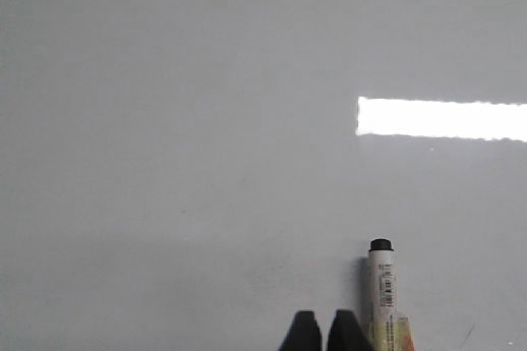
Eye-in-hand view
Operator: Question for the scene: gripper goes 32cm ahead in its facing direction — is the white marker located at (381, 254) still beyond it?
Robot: no
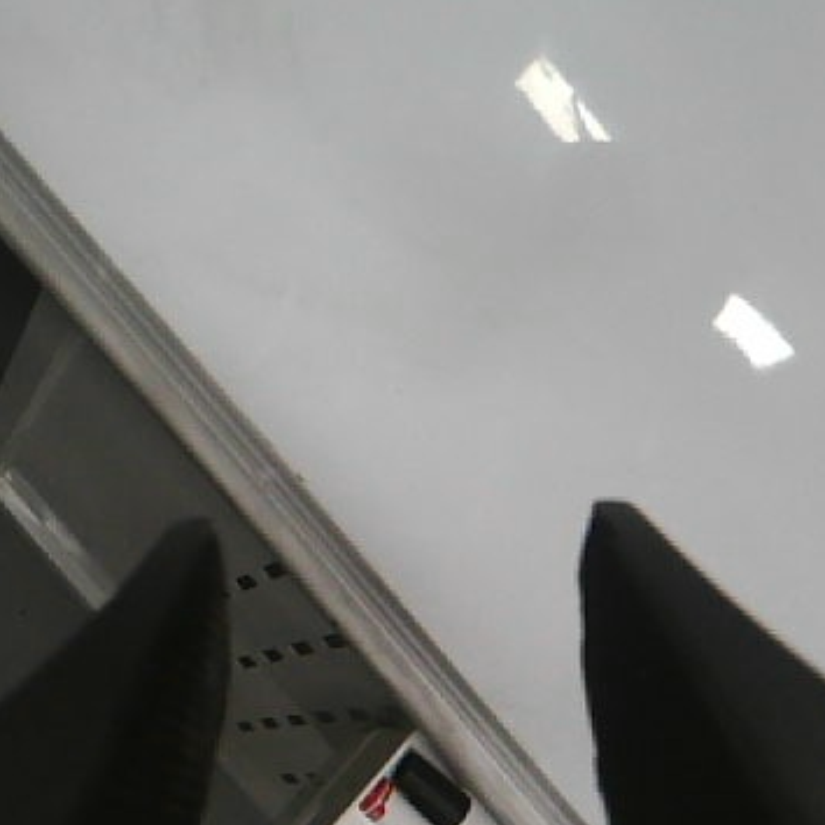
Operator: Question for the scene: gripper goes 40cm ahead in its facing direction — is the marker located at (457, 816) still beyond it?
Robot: no
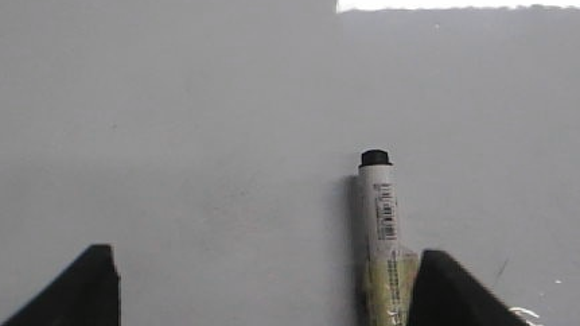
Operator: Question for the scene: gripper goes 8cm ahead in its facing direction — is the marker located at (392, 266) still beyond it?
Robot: yes
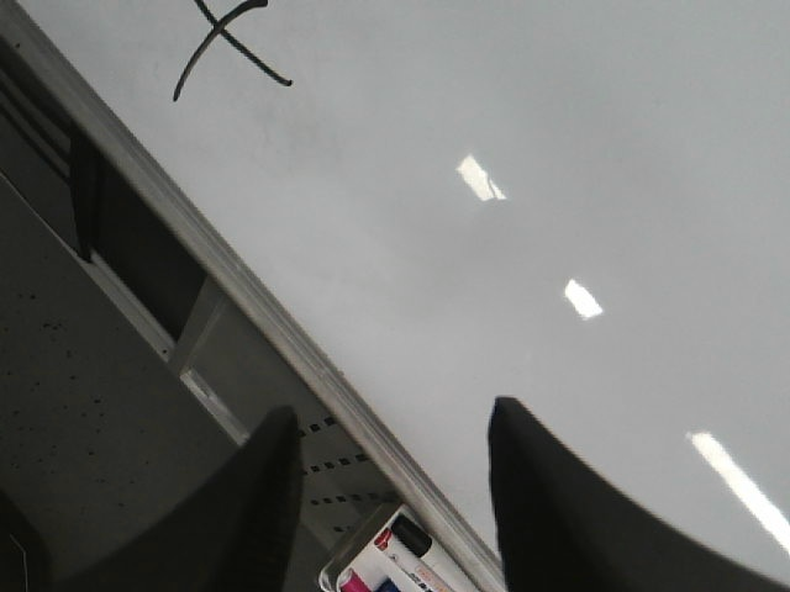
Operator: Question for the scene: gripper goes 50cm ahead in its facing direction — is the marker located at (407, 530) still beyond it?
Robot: no
